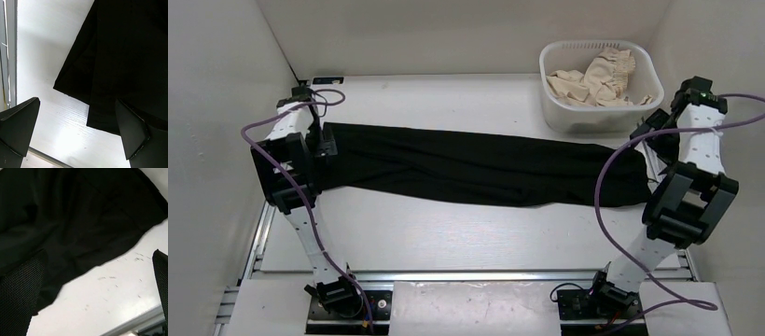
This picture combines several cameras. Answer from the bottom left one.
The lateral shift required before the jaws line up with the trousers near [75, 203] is 4 cm left.
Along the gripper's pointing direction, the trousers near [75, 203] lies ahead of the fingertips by 10 cm.
